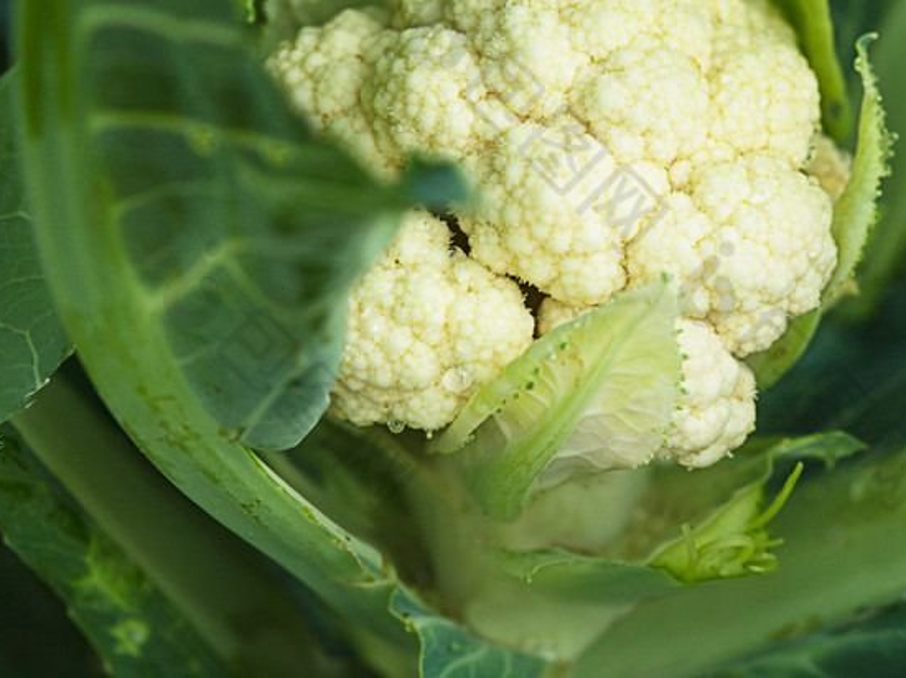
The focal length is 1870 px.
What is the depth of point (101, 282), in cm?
32.3
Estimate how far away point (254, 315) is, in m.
0.321
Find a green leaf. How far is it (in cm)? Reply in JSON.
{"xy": [182, 188], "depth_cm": 30.6}
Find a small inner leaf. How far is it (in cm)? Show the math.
Location: (572, 400)
Edge pixels: (470, 482), (674, 321)
Span in the image = sqrt((674 - 470)**2 + (482 - 321)**2) = 260 px
True span ~ 5.1 cm
Depth = focal length * true span / span in the image = 1870 * 5.1 / 260 = 36.7 cm
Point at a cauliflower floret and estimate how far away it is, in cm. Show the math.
Location: (577, 160)
Edge pixels: (270, 61), (834, 249)
Span in the image = sqrt((834 - 270)**2 + (249 - 61)**2) = 595 px
True span ~ 12.4 cm
Depth = focal length * true span / span in the image = 1870 * 12.4 / 595 = 39.0 cm
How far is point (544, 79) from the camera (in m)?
0.389
